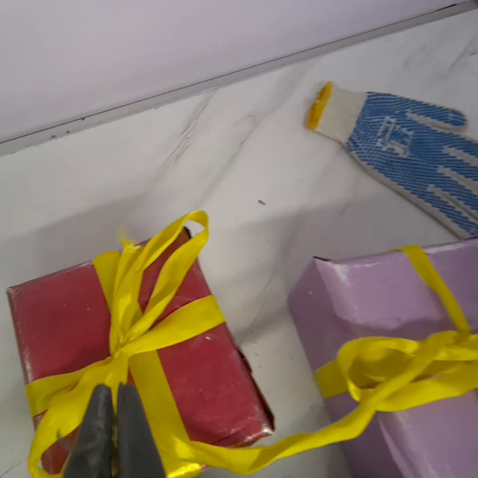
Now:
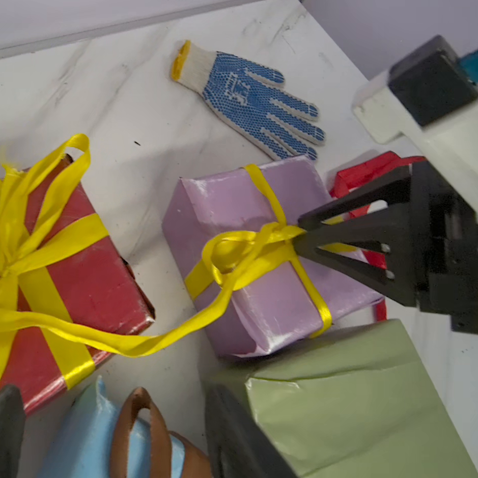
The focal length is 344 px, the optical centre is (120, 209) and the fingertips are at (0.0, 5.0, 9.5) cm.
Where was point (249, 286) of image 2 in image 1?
[406, 412]
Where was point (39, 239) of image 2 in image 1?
[151, 320]
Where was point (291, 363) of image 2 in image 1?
out of view
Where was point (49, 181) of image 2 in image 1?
[165, 257]
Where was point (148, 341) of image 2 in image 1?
[263, 455]
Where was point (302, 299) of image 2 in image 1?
out of view
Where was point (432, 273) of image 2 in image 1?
out of view
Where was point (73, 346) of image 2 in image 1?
[179, 445]
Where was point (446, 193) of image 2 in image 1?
out of view
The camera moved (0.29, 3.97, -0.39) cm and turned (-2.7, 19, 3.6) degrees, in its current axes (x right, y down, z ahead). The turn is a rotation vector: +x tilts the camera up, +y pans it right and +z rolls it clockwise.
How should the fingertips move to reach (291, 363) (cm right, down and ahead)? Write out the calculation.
In image 1: out of view, so can't triangulate
Estimated depth ≈ 24.8 cm
Right of the camera ≈ 12.4 cm
Down from the camera ≈ 10.4 cm
From the fingertips = (right, down, depth) − fingertips = (12.4, 10.4, 24.8) − (0.0, 5.0, 9.5) = (12.4, 5.4, 15.3) cm
Between the fingers? no
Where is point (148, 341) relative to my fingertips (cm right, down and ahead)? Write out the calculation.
In image 1: (263, 455)
Lens distortion: small
Without the rotation = (263, 455) rotated by (2.7, -19, -3.6) degrees = (152, 408)
Disparity in y = 408 − 341 = 67 px
Pixels from centre = 408 − 209 = 199 px
Depth = (focal length × move down − pixels from centre × move ahead) / disparity = (344 × 3.97 − 199 × (-0.39)) / 67 = (1365.68 − (-77.61)) / 67 = 1443.29 / 67 = 21.5 cm
Right of the camera ≈ 1.8 cm
Down from the camera ≈ 7.8 cm
From the fingertips = (right, down, depth) − fingertips = (1.8, 7.8, 21.5) − (0.0, 5.0, 9.5) = (1.8, 2.8, 12.0) cm
Between the fingers? no
